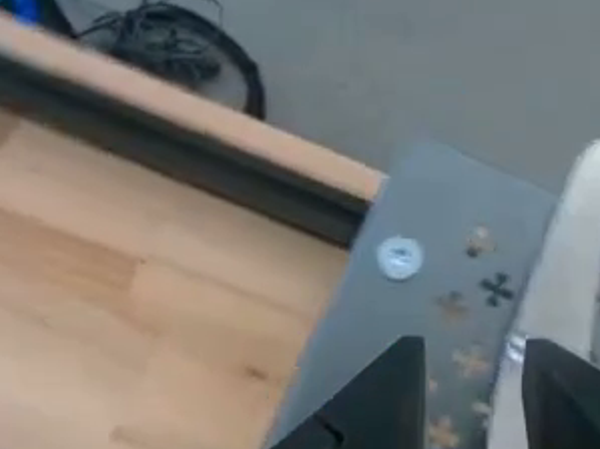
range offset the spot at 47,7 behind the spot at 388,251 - 0.791 m
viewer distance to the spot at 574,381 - 0.080 m
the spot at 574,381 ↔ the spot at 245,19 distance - 1.262 m
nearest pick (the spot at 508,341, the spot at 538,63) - the spot at 508,341
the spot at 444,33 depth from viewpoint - 1.253 m
